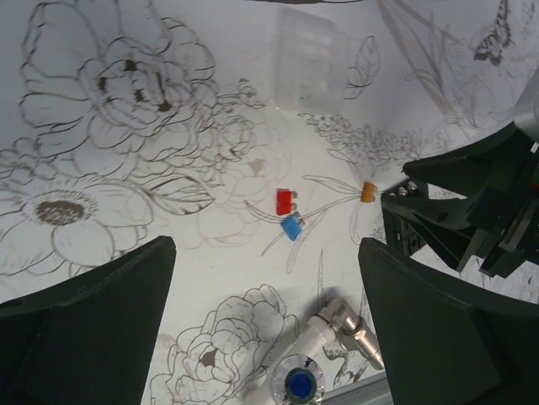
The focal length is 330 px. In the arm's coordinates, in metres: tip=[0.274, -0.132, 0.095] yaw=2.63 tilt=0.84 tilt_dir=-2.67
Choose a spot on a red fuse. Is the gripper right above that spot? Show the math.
Red fuse: pixel (285, 206)
Going straight down, the gripper lands at: (190, 206)
Offset right in the image ≈ 0.077 m
Offset up in the image ≈ -0.008 m
Image right, in the arm's axes = (cos(yaw), sin(yaw)) = (cos(2.63), sin(2.63)) = (-0.872, 0.490)
Image up, in the arm's axes = (-sin(yaw), cos(yaw)) = (-0.490, -0.872)
Move = offset right · image right + offset up · image up = 0.077 · (-0.872, 0.490) + (-0.008) · (-0.490, -0.872) = (-0.063, 0.045) m
Goal = tip + move = (0.274, -0.132) + (-0.063, 0.045) = (0.211, -0.087) m
Length of the move = √((-0.063)² + 0.045²) = 0.077 m
Lined up (within 0.02 m)? 0.077 ≥ 0.02, so no
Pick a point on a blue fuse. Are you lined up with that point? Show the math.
Blue fuse: pixel (290, 225)
Going straight down, the gripper lands at: (190, 206)
Offset right in the image ≈ 0.083 m
Offset up in the image ≈ -0.026 m
Image right, in the arm's axes = (cos(yaw), sin(yaw)) = (cos(2.63), sin(2.63)) = (-0.872, 0.490)
Image up, in the arm's axes = (-sin(yaw), cos(yaw)) = (-0.490, -0.872)
Move = offset right · image right + offset up · image up = 0.083 · (-0.872, 0.490) + (-0.026) · (-0.490, -0.872) = (-0.060, 0.063) m
Goal = tip + move = (0.274, -0.132) + (-0.060, 0.063) = (0.214, -0.069) m
Length of the move = √((-0.060)² + 0.063²) = 0.087 m
Lined up (within 0.02 m)? 0.087 ≥ 0.02, so no
